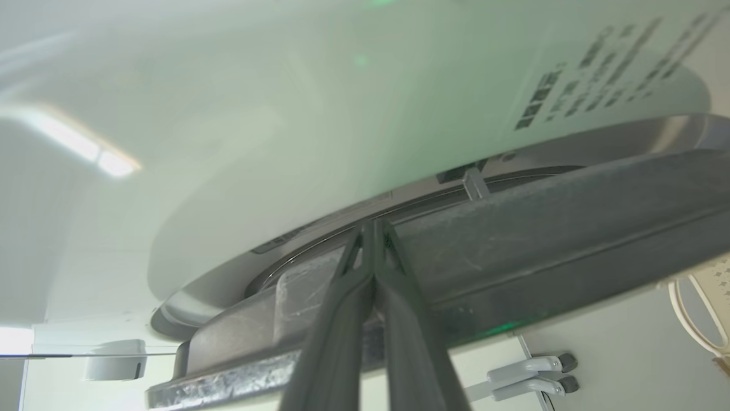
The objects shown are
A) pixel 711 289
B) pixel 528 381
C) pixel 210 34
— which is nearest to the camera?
pixel 210 34

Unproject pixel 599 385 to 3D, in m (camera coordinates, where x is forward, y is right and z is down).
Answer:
(0.681, 0.539, 0.412)

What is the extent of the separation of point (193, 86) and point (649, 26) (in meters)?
0.124

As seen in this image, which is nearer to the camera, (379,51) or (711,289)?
(379,51)

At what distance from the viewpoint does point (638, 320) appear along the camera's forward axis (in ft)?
1.863

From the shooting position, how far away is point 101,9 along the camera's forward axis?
0.188ft

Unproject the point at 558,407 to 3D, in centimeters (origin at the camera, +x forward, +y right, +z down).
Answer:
(85.1, 55.5, 57.8)

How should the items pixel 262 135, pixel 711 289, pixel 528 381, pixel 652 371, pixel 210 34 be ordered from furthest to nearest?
pixel 528 381 → pixel 652 371 → pixel 711 289 → pixel 262 135 → pixel 210 34

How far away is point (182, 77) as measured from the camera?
0.233ft

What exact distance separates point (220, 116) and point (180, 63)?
0.049ft

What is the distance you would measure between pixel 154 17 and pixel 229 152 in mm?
36

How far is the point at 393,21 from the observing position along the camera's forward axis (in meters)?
0.071

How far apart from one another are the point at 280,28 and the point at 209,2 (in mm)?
14

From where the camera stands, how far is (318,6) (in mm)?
65

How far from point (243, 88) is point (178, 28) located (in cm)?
1.7

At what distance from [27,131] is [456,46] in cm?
10.4

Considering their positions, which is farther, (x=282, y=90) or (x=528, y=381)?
(x=528, y=381)

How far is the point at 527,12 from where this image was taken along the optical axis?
77 mm

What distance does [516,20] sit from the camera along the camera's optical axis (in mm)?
78

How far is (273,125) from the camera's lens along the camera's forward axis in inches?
3.36

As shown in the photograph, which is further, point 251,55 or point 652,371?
point 652,371

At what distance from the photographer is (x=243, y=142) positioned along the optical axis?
0.287 feet

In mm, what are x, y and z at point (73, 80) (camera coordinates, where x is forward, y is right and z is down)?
(63, -60, -26)
